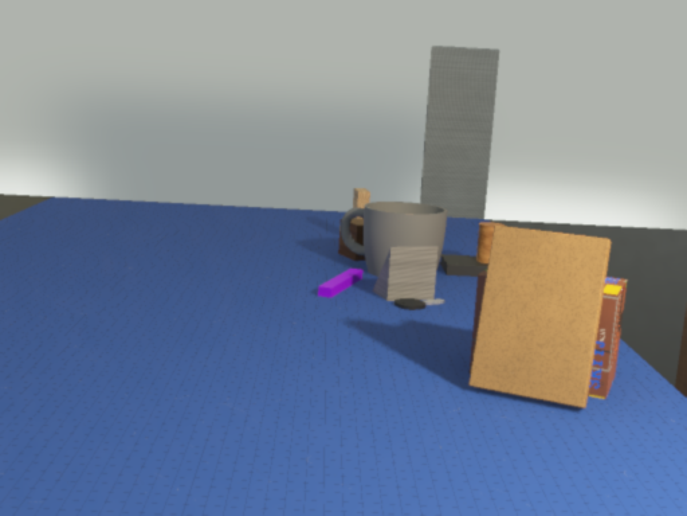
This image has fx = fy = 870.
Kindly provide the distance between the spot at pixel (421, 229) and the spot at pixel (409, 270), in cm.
8cm

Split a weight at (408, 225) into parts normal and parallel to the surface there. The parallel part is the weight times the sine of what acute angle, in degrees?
89°

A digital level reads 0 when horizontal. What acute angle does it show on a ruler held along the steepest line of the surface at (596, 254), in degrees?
73°

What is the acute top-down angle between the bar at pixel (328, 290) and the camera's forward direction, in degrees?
19°

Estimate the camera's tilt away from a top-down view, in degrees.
78°

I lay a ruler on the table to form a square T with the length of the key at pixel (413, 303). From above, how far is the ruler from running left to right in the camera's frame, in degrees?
62°

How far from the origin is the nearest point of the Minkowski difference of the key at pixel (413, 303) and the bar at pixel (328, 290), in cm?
6cm

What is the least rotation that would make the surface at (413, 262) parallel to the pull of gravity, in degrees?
0°

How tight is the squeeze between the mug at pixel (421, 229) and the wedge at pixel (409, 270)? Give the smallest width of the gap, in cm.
3cm

